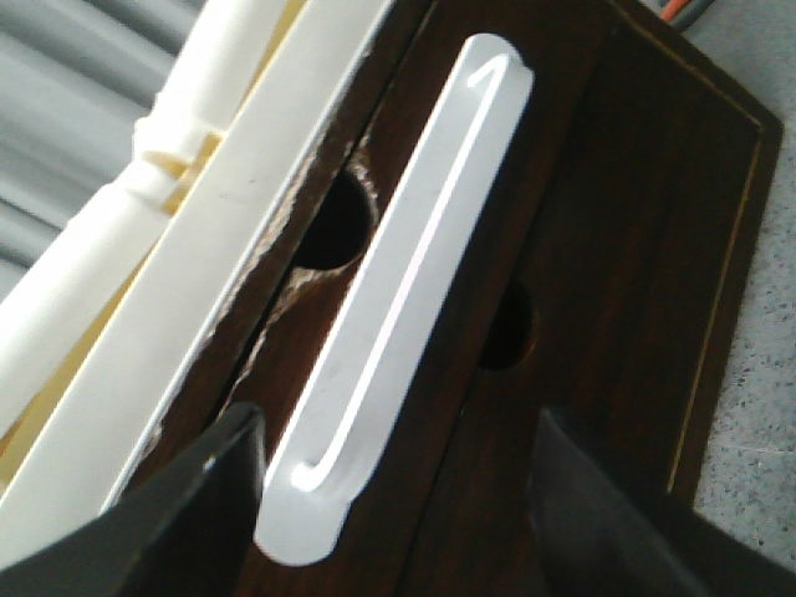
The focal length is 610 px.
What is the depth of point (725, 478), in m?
0.253
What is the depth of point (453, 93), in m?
0.218
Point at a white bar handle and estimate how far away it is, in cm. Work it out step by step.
Position in the image: (398, 285)
Edges: (281, 562), (508, 43)
Apparent size = sqrt((508 - 281)^2 + (562 - 43)^2) = 566 px
Real size ≈ 19.3 cm
Depth = focal length * real size / apparent size = 610 * 19.3 / 566 = 20.8 cm
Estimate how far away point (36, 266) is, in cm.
20.1
